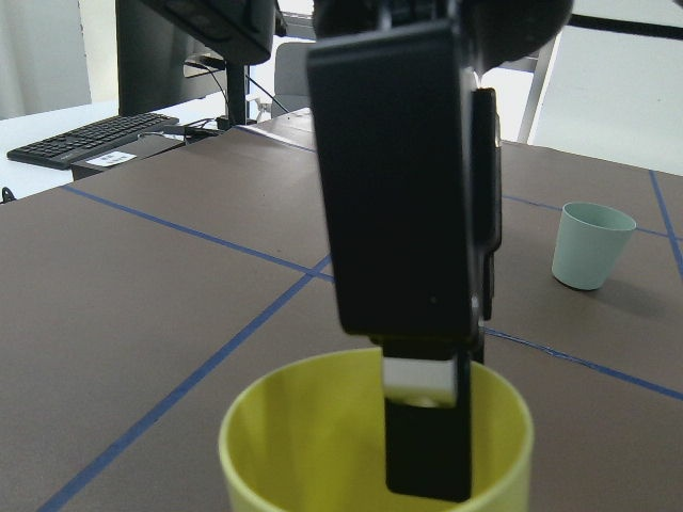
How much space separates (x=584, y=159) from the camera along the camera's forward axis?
1.08 meters

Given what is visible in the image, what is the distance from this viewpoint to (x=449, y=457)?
11.9 centimetres

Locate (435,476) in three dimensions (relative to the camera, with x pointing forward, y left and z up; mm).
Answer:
(122, -23, -54)

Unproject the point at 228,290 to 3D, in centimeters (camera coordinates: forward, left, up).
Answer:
(50.5, 11.5, -3.3)

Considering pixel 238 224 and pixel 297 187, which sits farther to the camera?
pixel 297 187

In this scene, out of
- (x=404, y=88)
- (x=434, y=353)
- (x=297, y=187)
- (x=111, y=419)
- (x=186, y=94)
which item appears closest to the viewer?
(x=404, y=88)

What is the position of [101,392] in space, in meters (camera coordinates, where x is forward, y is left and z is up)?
(0.371, 0.180, -0.100)

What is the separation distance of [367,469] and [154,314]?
0.36 meters

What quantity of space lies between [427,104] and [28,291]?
497 mm

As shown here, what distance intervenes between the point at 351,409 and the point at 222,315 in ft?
1.11

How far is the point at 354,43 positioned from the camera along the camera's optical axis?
0.289ft

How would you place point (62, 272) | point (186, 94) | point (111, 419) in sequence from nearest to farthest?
point (111, 419) < point (62, 272) < point (186, 94)

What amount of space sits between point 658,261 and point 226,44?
26.48 inches

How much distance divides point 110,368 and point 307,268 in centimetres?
23.3

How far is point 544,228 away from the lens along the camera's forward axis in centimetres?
72.3

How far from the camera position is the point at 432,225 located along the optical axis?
0.09 m

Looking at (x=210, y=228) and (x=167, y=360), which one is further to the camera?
(x=210, y=228)

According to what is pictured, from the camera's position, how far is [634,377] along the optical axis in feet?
1.47

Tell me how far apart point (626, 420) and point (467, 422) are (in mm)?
359

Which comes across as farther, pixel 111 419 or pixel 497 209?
pixel 111 419

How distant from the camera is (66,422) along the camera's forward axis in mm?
343

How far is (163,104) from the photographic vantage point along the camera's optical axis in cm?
97.4

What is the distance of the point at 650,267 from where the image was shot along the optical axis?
0.65m
